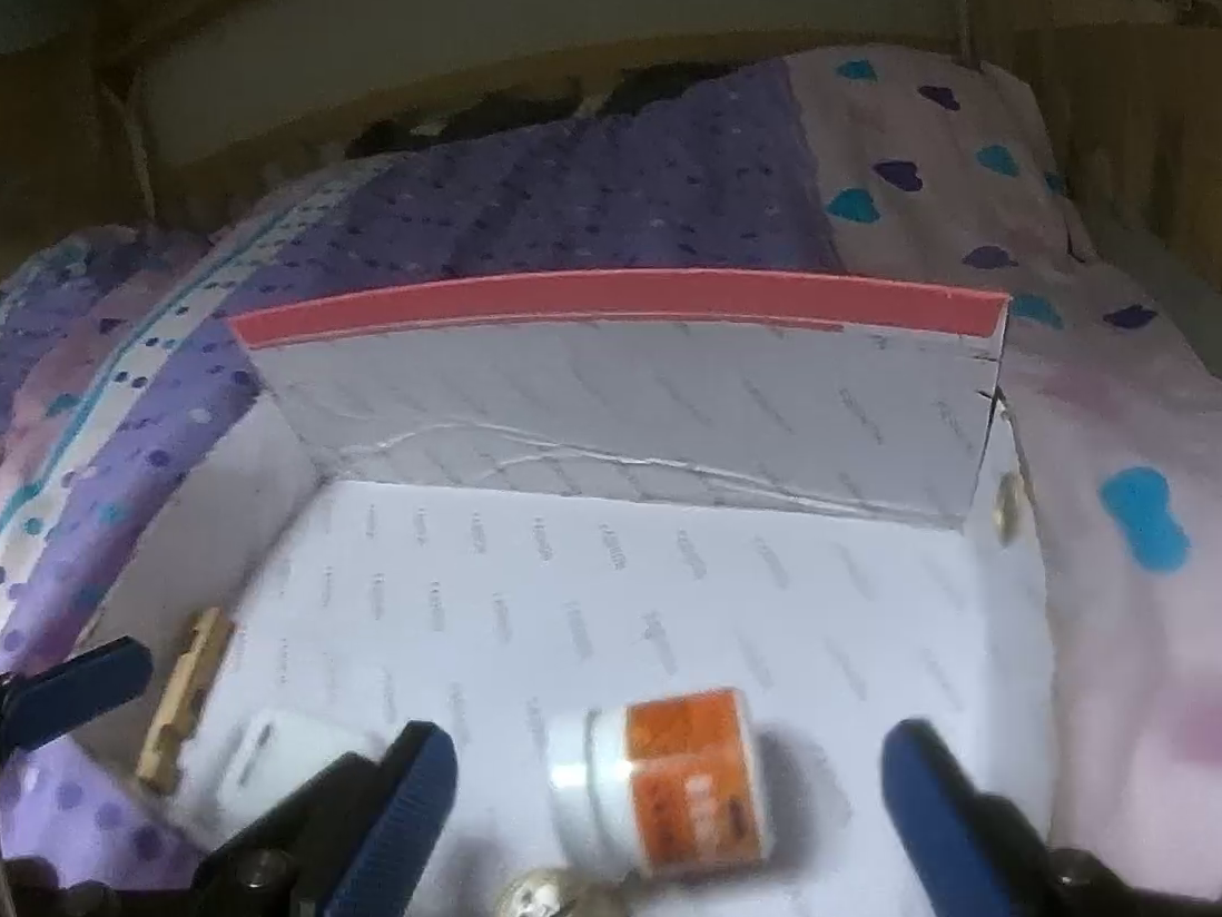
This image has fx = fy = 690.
Query: If the box at pixel (x=617, y=403) is the reference, is the orange label closer to the camera or farther away?
Result: closer
Query: With the box at pixel (x=617, y=403) as the fixed target, is the orange label moved down or up in the image?
Result: up
Query: In the robot's view, is the orange label wider than 0.36 inches?
Result: Yep
